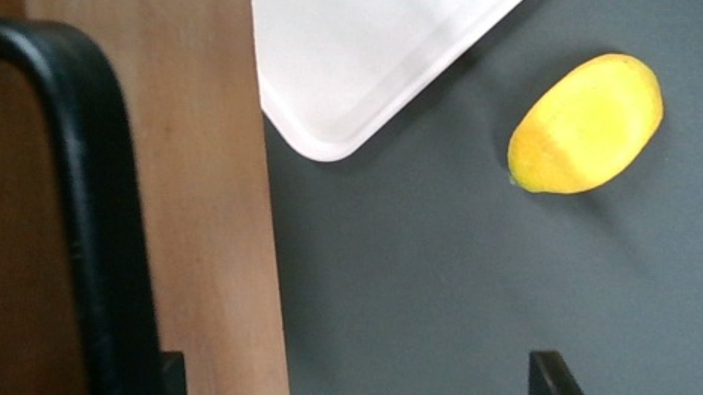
the yellow lemon at (581,134) grip opening = 2.1 inches
the yellow lemon at (581,134) end-to-end length = 3.3 inches
